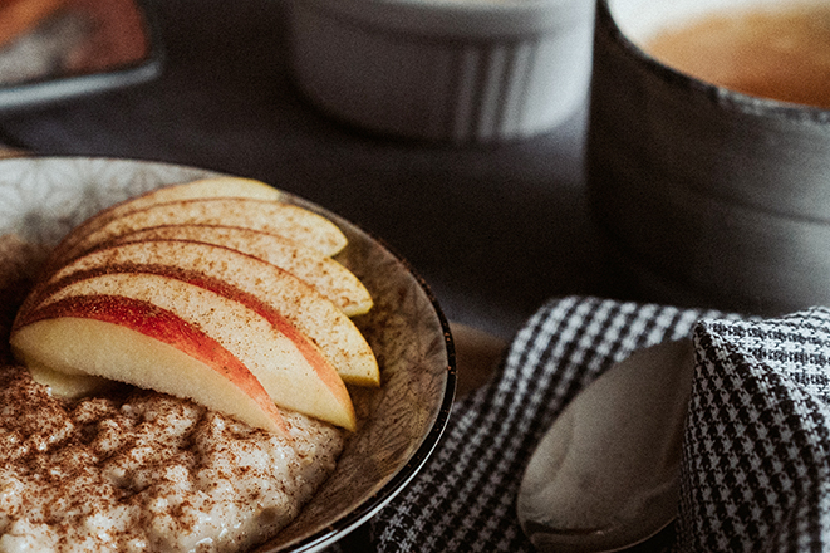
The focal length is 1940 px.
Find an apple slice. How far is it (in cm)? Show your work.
Pixel: (242, 279)
Endpoints: (92, 249), (374, 358)
Size in the image = √((374 − 92)² + (358 − 249)²) = 302 px
Actual size ≈ 6.2 cm
Depth = focal length × actual size ÷ size in the image = 1940 × 6.2 ÷ 302 = 39.8 cm
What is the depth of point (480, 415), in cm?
41.8
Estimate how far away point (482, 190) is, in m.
0.526
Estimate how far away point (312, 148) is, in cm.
54.4
